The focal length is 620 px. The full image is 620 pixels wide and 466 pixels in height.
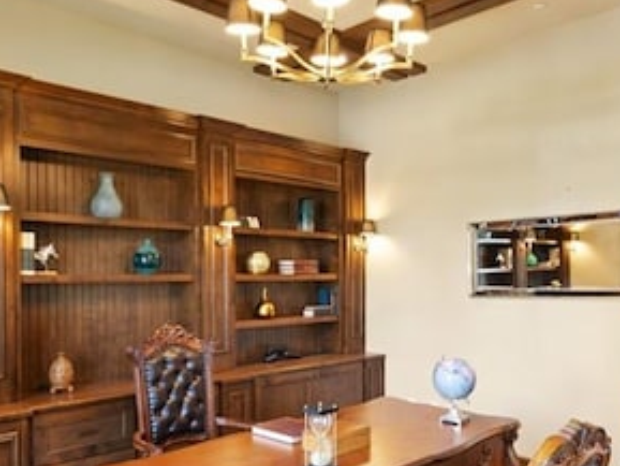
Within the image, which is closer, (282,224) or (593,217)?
(593,217)

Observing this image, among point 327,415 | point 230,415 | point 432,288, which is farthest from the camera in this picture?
point 432,288

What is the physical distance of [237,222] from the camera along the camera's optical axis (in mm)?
4649

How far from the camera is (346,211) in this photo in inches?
223

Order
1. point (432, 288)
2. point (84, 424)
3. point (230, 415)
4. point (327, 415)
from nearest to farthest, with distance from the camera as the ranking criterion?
point (327, 415) → point (84, 424) → point (230, 415) → point (432, 288)

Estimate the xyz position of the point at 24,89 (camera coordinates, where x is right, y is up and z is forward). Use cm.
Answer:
(-165, 81, 379)

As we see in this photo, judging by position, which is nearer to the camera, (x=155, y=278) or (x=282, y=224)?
(x=155, y=278)

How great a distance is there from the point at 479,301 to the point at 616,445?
143cm

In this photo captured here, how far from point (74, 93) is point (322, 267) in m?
2.68

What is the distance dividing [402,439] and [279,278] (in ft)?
9.03

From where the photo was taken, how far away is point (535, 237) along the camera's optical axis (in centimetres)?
451

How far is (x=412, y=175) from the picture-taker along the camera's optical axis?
17.9 ft

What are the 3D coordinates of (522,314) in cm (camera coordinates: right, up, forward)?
(161, -62, 455)

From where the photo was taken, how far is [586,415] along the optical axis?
411 cm

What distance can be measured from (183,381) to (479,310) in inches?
98.6

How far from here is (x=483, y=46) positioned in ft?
15.9

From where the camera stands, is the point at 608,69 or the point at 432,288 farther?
the point at 432,288

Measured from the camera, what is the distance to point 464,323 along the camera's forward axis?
492 centimetres

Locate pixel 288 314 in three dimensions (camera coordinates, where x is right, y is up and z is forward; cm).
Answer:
(-18, -75, 554)

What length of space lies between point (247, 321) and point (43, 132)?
2.06m

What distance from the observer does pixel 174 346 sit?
135 inches

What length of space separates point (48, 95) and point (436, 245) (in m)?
3.08

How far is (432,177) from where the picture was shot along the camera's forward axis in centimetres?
531
